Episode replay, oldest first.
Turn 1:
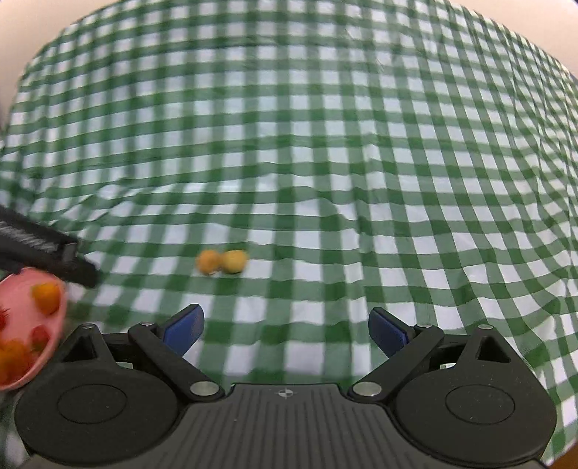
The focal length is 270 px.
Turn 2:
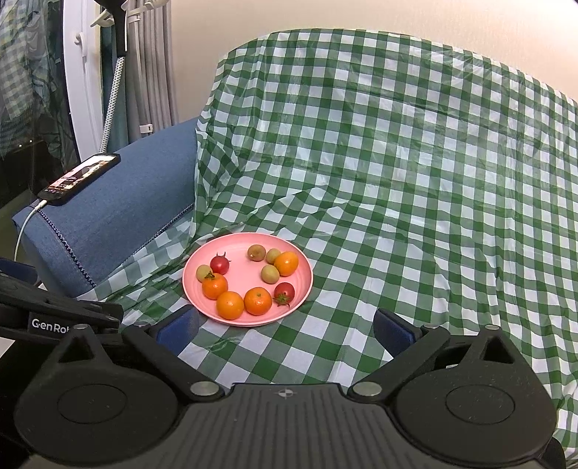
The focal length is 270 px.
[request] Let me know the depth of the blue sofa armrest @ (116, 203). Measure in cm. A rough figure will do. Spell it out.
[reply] thirty-seven centimetres
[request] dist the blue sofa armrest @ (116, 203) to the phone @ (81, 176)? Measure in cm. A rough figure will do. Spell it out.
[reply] nine centimetres
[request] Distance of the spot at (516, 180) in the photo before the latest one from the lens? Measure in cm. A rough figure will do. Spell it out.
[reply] thirty-eight centimetres
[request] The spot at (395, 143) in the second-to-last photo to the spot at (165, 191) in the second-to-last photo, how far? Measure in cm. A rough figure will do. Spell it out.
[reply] forty-one centimetres
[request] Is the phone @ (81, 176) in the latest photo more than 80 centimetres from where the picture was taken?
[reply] no
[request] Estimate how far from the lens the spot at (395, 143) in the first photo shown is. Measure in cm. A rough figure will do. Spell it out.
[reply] forty-four centimetres
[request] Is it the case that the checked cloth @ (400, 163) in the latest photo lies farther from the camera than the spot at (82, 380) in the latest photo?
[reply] yes
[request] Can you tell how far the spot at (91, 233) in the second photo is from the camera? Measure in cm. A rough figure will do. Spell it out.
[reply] thirty-two centimetres
